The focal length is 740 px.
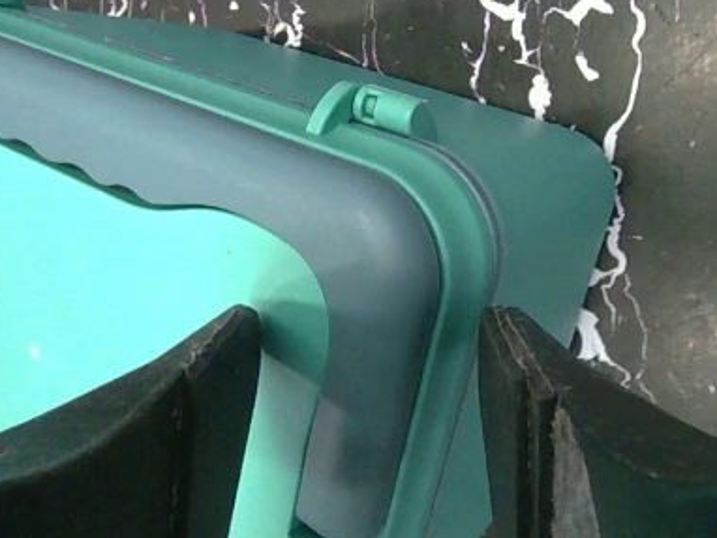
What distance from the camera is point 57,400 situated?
0.647ft

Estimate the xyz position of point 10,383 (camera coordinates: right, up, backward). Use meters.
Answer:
(-0.094, -0.031, -0.207)

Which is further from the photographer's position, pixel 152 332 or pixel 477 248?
pixel 152 332

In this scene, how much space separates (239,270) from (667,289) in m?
0.169

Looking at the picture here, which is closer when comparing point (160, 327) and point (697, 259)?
point (160, 327)

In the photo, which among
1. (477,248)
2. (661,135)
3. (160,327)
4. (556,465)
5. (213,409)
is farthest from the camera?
(661,135)

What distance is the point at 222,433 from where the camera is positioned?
12.4cm

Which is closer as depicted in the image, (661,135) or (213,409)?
(213,409)

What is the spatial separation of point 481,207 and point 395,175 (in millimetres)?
19

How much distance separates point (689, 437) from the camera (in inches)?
3.10

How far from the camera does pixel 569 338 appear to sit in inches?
10.60

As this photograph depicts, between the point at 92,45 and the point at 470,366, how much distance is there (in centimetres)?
12.2

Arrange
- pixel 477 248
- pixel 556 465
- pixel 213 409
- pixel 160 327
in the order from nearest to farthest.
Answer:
pixel 556 465 < pixel 213 409 < pixel 477 248 < pixel 160 327

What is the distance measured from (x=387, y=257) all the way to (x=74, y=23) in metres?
0.135

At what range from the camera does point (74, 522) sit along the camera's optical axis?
0.067 metres

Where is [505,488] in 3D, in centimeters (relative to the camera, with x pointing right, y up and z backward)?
(2.5, -3.7, -12.3)

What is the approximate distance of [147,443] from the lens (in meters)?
0.087

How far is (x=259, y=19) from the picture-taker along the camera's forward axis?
32.7 cm

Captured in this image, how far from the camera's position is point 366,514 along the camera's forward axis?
0.153 m

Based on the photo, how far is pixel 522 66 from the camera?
26.7 cm

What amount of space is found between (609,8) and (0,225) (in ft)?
0.661

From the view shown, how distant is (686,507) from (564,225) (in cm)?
15.7

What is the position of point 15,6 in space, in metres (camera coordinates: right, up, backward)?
(-0.102, 0.078, -0.223)
